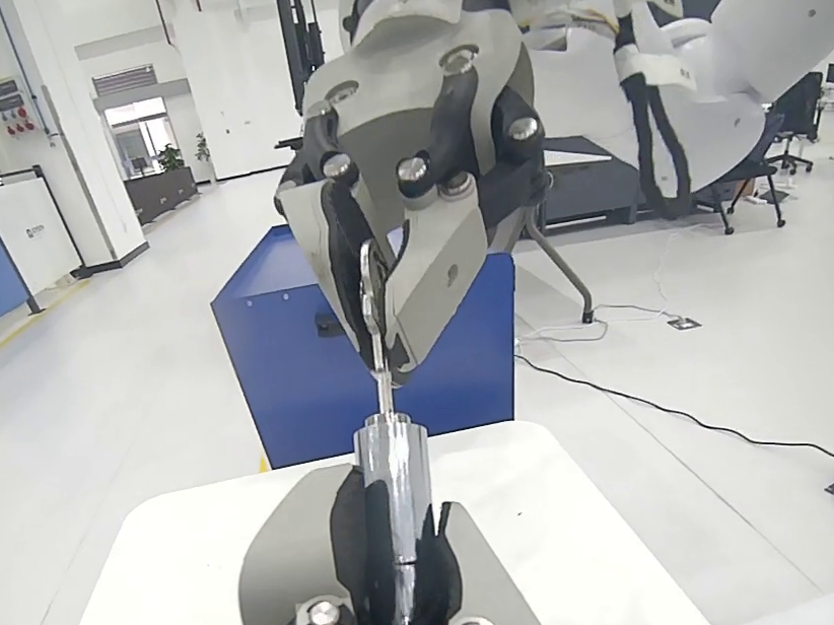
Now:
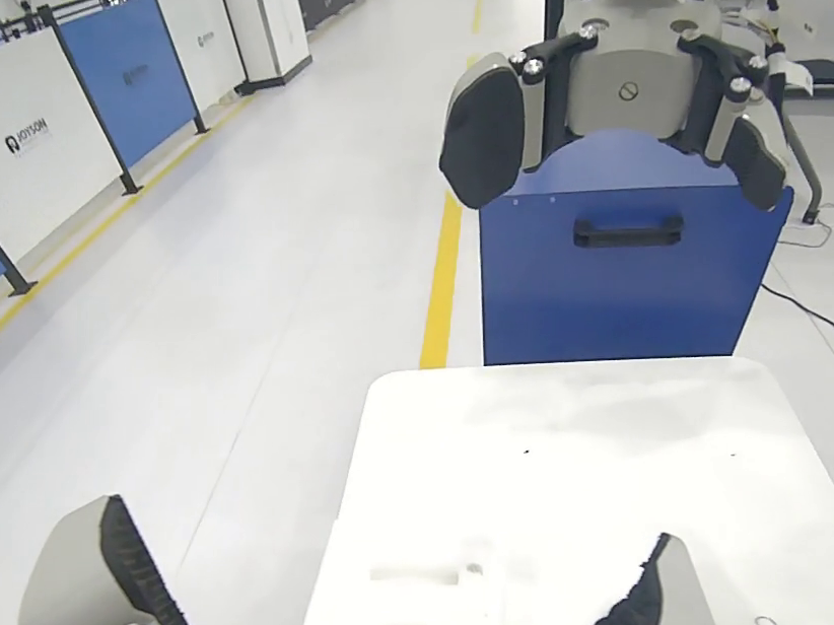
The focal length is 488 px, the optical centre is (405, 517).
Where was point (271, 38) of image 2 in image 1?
[104, 228]
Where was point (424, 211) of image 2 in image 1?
hidden
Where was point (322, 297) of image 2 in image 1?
[153, 446]
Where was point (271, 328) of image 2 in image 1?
[97, 483]
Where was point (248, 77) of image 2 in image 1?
[83, 262]
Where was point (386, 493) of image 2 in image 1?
out of view
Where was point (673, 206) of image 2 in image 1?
hidden
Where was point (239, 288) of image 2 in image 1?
[64, 449]
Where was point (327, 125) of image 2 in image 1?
[161, 296]
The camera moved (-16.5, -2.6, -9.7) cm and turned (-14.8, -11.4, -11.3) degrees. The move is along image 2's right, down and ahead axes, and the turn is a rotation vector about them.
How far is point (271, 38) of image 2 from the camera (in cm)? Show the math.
In image 1: (104, 228)
Lens distortion: too large to triangulate
Depth by eye: about 440.5 cm
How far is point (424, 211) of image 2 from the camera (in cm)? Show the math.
In image 1: hidden, so can't triangulate
Depth by eye: about 254.8 cm
